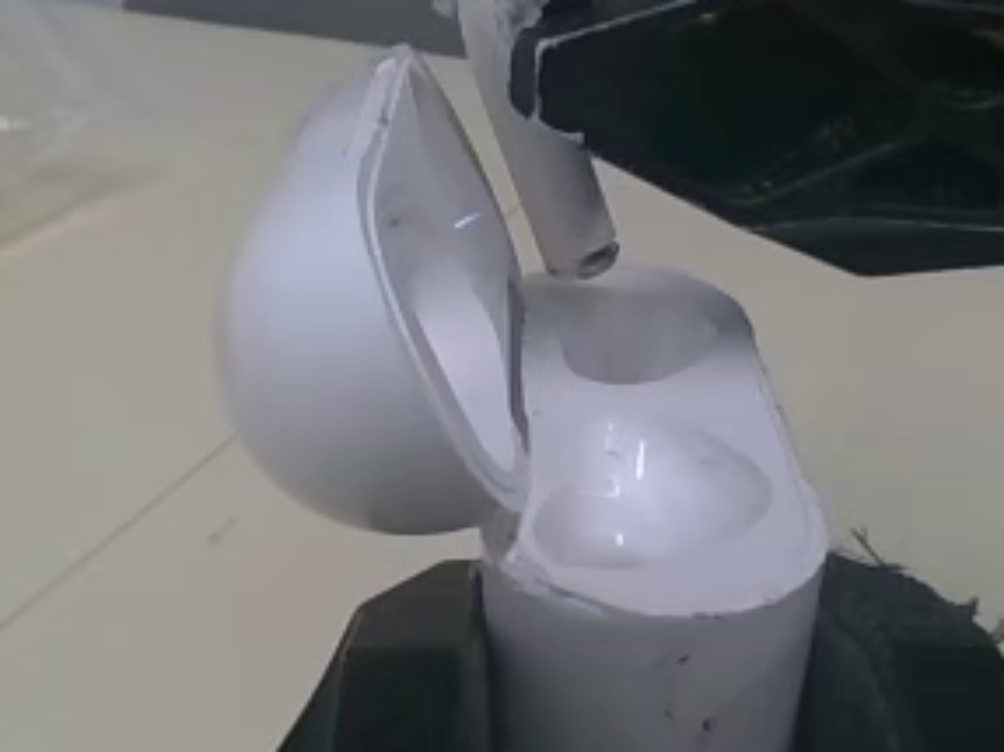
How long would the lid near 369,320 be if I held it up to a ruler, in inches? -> It's 1.2 in long.
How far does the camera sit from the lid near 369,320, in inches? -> It's about 2.9 in away.
